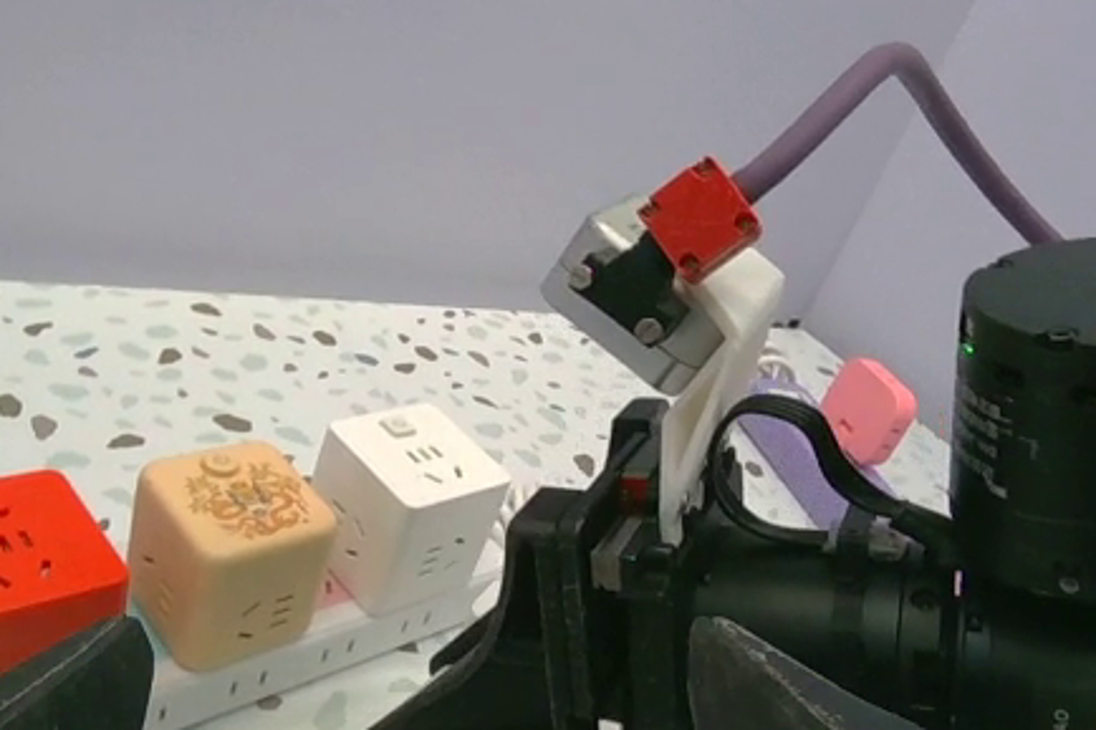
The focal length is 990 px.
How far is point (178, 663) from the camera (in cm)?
35.0
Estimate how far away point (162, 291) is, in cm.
63.1
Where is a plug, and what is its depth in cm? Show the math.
Position in the image: (412, 488)
Opposite edges: (397, 410), (434, 593)
Span in the image = √((434 − 397)² + (593 − 410)²) = 187 px
Real span ≈ 7.9 cm
Depth = focal length × real span ÷ span in the image = 990 × 7.9 ÷ 187 = 41.8 cm
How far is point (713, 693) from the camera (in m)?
0.136
